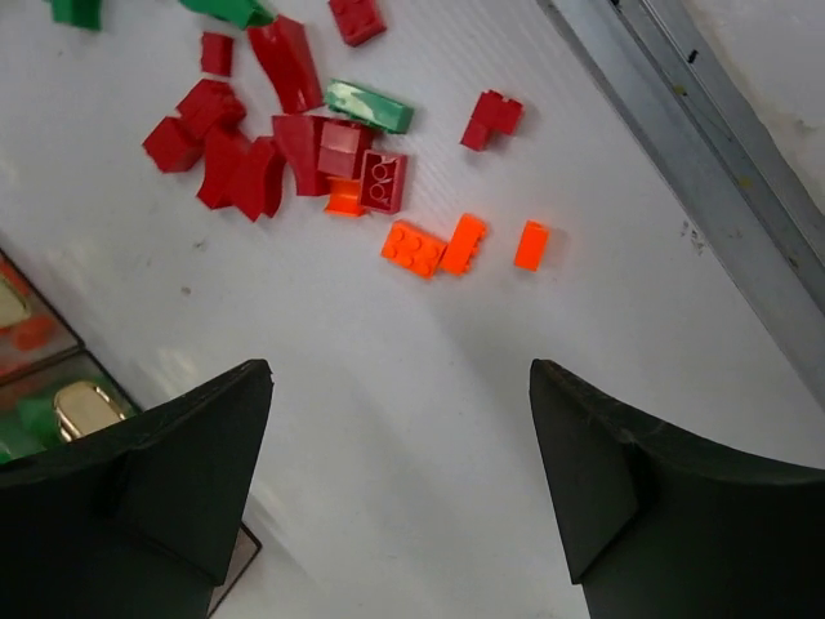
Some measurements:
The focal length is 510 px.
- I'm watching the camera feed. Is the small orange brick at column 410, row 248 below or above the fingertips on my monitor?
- above
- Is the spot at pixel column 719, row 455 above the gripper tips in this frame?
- no
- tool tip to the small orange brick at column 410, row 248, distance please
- 2.9 inches
